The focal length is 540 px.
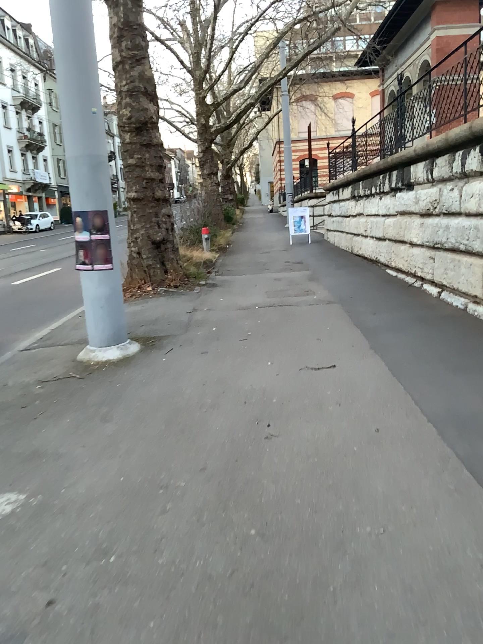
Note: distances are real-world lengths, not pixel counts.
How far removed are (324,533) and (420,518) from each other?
0.45m

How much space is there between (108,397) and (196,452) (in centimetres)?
137

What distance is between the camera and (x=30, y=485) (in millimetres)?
3109

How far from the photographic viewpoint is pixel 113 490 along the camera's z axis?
9.73 ft

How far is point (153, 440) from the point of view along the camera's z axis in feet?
11.6

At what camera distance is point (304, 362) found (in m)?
4.83

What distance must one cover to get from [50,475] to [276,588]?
1.69m

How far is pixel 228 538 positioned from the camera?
8.05 ft

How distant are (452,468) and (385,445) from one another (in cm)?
42

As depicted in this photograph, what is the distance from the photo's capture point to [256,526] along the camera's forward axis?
2529mm

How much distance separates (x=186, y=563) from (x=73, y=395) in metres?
2.55

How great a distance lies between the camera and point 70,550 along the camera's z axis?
2.47 m

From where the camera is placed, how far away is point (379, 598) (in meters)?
2.01

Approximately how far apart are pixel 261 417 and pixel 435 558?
1.70m

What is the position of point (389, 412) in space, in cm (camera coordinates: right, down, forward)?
(102, 67, 366)

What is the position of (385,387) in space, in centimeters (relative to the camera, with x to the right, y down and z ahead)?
(111, 56, 412)

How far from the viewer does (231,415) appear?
3.83 meters

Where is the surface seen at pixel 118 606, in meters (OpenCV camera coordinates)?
(-0.48, 1.13, 2.09)
